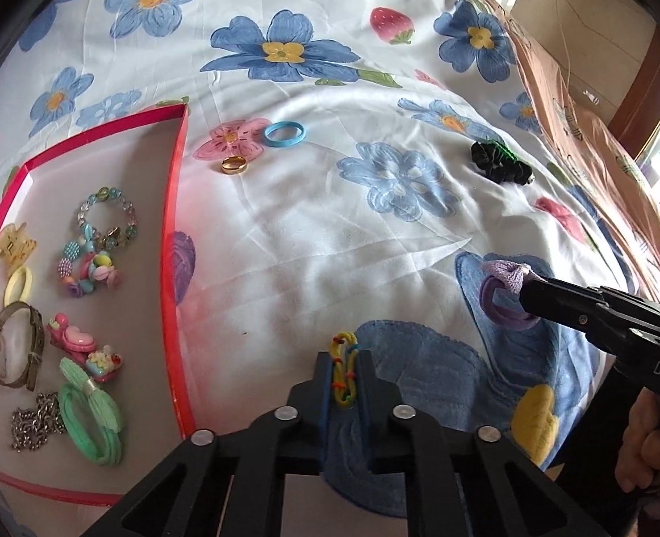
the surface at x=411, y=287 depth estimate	16.4 cm
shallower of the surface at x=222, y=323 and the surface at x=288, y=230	The surface at x=222, y=323
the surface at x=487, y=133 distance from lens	36.4 cm
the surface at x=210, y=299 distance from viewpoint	14.4 cm
